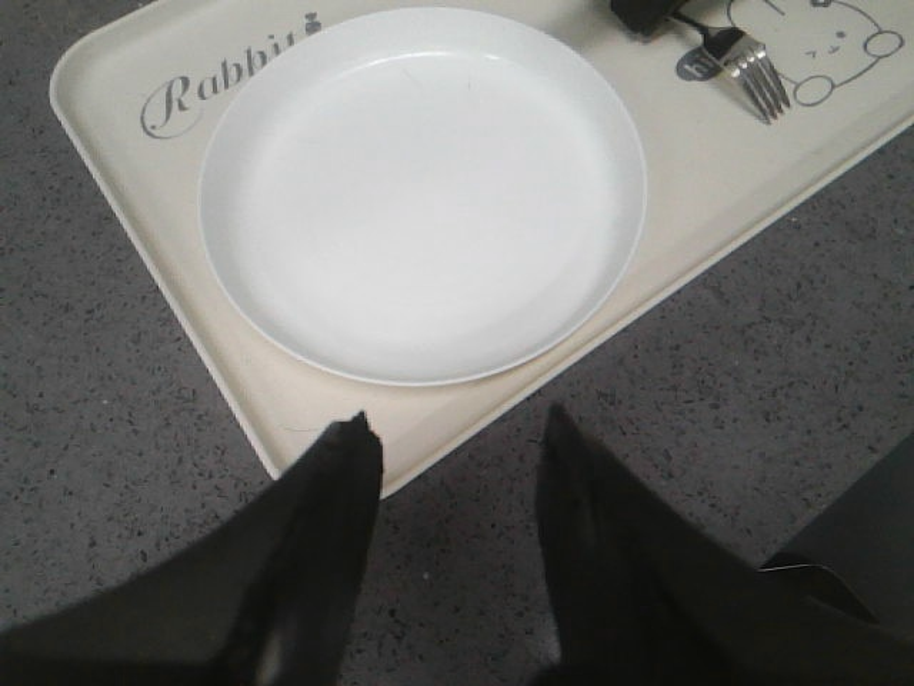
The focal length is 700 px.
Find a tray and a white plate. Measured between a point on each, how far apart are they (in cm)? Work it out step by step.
Tray: at (140, 92), depth ≈ 34.0 cm
White plate: at (423, 189), depth ≈ 31.0 cm
Difference in the image plane ≈ 14.7 cm
Depth difference = 34.0 - 31.0 = 3.0 cm
Straight-line distance = √(difference in the image plane² + depth difference²) = √(14.7² + 3.0²) = 15.0 cm
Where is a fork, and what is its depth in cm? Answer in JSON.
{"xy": [734, 50], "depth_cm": 32.1}
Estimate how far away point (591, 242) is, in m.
0.29
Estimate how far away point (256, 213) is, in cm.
30.5
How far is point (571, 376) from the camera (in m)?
0.28
